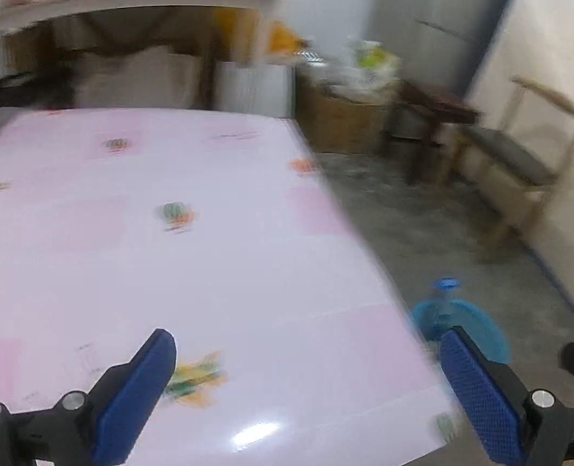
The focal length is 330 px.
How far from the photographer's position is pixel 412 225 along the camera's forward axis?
1245mm

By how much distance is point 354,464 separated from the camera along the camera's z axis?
192 millimetres

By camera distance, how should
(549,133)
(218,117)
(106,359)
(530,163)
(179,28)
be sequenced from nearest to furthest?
(106,359)
(218,117)
(530,163)
(549,133)
(179,28)

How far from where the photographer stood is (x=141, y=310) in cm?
26.4

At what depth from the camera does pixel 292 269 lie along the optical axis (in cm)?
33.2

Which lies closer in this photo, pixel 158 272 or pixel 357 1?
pixel 158 272

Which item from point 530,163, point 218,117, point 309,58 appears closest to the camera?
point 218,117

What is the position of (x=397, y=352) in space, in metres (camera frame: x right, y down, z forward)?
(0.099, 0.108, 0.274)

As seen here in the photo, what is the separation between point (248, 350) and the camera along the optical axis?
0.255 metres

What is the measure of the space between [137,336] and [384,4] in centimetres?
219.1

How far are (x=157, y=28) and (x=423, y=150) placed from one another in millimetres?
1431

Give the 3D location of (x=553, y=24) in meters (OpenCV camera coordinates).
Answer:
(1.267, -1.044, 0.973)

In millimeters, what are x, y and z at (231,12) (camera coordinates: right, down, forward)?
(-301, -1124, 1416)

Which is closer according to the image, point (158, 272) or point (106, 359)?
point (106, 359)

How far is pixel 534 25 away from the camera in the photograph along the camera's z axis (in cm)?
108.3

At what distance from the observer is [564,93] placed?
100.9cm

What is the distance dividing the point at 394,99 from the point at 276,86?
636mm

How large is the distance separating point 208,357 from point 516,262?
1.407 m

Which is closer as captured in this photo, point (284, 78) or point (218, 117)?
point (218, 117)

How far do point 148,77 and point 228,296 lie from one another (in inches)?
47.35

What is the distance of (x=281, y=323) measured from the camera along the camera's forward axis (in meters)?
0.280

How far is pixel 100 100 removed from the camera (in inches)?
39.79

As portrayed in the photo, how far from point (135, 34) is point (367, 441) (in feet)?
6.023
